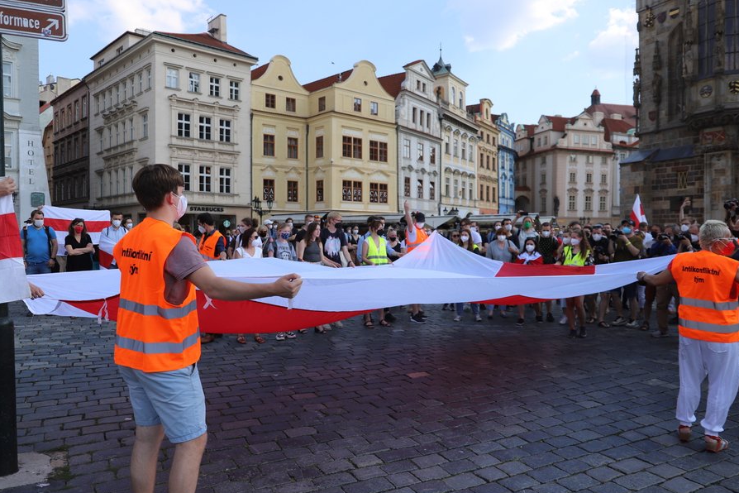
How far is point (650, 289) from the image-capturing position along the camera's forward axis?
430 inches

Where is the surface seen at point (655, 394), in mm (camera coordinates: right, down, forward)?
(3201, 1648, 6260)

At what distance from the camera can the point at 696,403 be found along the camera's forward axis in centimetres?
485

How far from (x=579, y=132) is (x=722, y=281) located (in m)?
79.4

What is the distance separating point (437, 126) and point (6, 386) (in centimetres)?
5412

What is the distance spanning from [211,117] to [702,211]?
31.7 m

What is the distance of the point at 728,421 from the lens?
546 centimetres

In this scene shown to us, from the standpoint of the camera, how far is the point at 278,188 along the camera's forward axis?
44.5 metres

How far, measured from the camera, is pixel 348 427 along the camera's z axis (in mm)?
5073

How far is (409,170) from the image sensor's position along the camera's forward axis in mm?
51347

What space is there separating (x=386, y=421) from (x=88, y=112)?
51.6 m

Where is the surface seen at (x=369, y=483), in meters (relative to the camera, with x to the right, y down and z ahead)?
(0.00, 1.67, 3.93)

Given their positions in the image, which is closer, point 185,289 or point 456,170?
point 185,289

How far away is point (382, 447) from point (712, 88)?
79.3 ft

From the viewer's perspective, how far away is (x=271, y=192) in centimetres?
3988

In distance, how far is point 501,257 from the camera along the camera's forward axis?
39.8 feet

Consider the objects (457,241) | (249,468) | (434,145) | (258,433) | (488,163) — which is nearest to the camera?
(249,468)

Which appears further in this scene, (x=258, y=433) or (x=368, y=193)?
(x=368, y=193)

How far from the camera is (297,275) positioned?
2.94 meters

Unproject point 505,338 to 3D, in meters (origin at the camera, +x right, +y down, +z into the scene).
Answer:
(2.31, 1.56, 9.47)

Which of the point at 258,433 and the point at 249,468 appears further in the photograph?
the point at 258,433

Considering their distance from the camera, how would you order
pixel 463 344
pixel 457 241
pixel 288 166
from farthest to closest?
1. pixel 288 166
2. pixel 457 241
3. pixel 463 344

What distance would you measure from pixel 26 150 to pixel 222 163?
1386cm
